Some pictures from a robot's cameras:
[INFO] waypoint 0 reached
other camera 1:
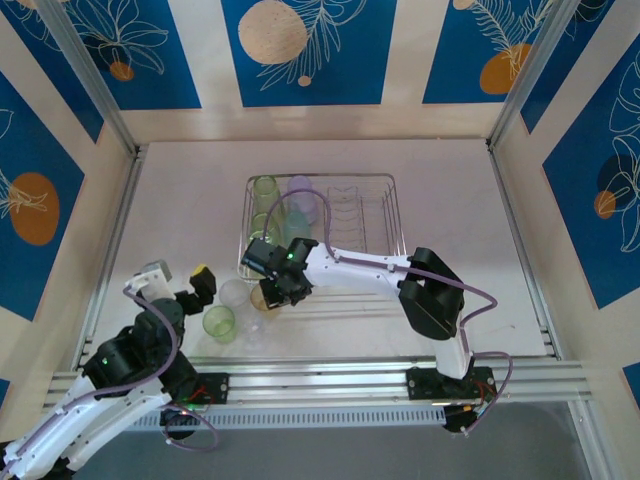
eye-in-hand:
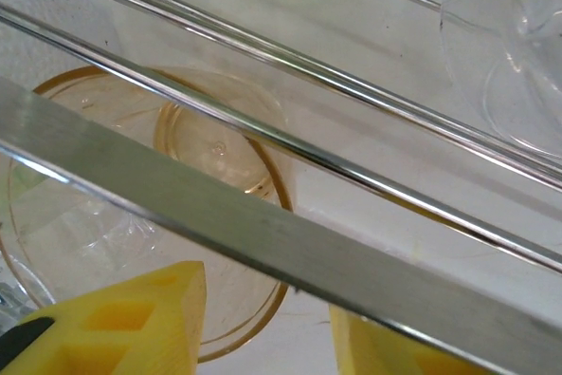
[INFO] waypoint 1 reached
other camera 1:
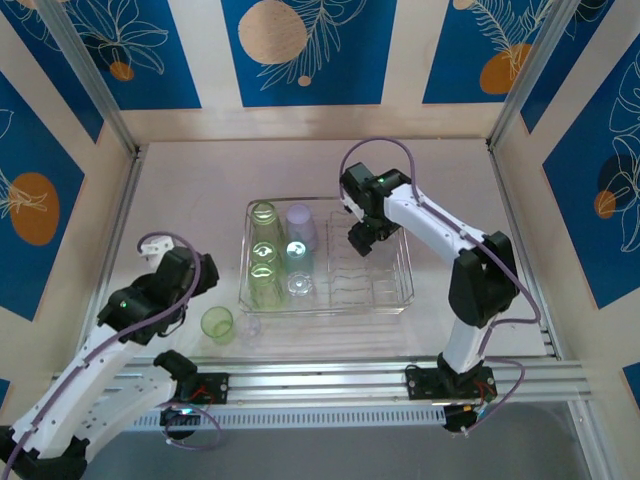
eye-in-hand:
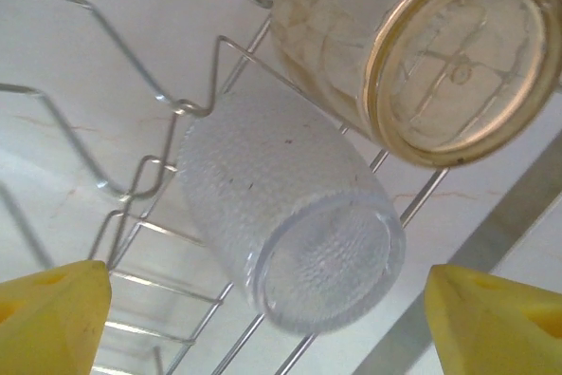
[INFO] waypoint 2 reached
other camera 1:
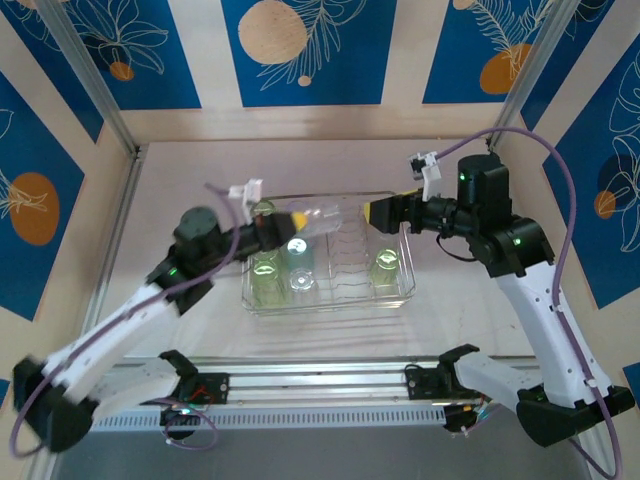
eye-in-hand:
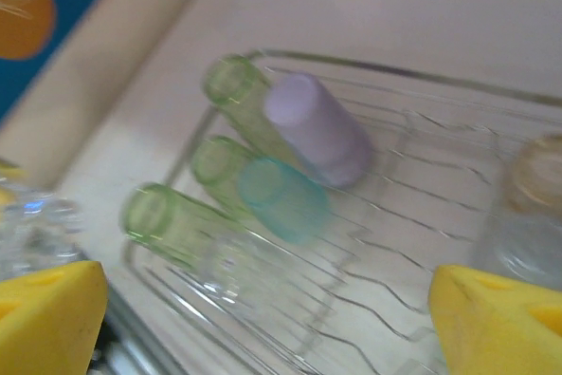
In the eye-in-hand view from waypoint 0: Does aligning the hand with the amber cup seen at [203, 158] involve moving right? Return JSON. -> {"result": false}
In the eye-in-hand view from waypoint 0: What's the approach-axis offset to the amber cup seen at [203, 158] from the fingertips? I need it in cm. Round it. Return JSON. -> {"result_cm": 7}
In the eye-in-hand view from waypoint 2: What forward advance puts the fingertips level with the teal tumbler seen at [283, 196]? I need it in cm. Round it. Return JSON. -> {"result_cm": 23}
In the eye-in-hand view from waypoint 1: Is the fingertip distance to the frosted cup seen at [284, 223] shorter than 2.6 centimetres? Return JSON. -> {"result": true}
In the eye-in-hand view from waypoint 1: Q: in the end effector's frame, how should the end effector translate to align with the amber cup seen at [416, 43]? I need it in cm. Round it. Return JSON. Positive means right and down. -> {"right_cm": 4, "down_cm": -5}
